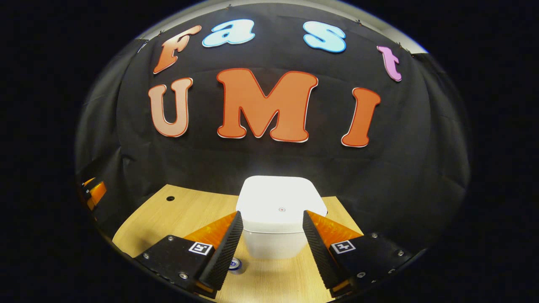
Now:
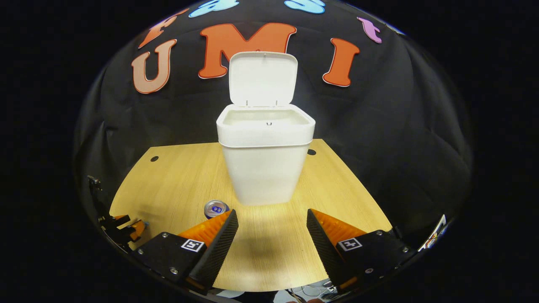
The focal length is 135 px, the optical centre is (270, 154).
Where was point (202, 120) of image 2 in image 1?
[220, 175]
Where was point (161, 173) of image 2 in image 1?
[177, 214]
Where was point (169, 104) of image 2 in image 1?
[188, 153]
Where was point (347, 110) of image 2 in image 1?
[362, 168]
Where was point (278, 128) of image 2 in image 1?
[290, 223]
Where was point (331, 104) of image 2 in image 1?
[347, 164]
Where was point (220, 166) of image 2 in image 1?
hidden
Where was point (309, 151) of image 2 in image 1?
hidden
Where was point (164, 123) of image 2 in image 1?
[182, 168]
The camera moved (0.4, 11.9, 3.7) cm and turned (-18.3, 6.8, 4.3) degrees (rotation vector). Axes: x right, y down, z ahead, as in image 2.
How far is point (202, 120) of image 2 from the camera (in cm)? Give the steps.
In image 1: (220, 175)
Lens distortion: too large to triangulate
Estimated depth ≈ 56.0 cm
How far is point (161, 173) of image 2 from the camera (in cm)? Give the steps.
In image 1: (177, 214)
Lens distortion: too large to triangulate
Estimated depth ≈ 46.2 cm
